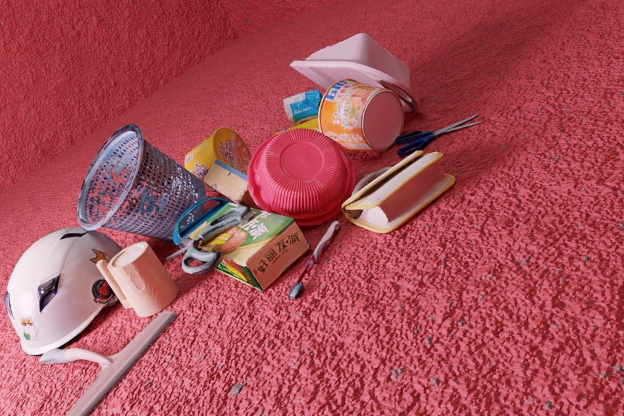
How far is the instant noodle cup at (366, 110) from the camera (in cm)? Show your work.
Opposite edges: (317, 114), (403, 114)
Actual span across the view ≈ 17.1 cm
Span in pixels = 403 − 317 = 86 px
Focal length ≈ 600 px
Distance from the camera = focal length × actual span ÷ span in pixels = 600 × 17.1 ÷ 86 = 119.3 cm
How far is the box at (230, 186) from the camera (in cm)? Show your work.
Opposite edges: (205, 174), (259, 207)
Actual span across the view ≈ 12.4 cm
Span in pixels = √((259 − 205)² + (207 − 174)²) = 63 px
Distance from the camera = focal length × actual span ÷ span in pixels = 600 × 12.4 ÷ 63 = 118.1 cm
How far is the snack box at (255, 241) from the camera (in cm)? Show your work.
Opposite edges: (219, 209), (279, 276)
Actual span across the view ≈ 15.5 cm
Span in pixels = √((279 − 219)² + (276 − 209)²) = 90 px
Distance from the camera = focal length × actual span ÷ span in pixels = 600 × 15.5 ÷ 90 = 103.3 cm
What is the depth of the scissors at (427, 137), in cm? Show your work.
Opposite edges: (398, 154), (481, 121)
Actual span across the view ≈ 16.7 cm
Span in pixels = √((481 − 398)² + (154 − 121)²) = 89 px
Distance from the camera = focal length × actual span ÷ span in pixels = 600 × 16.7 ÷ 89 = 112.6 cm
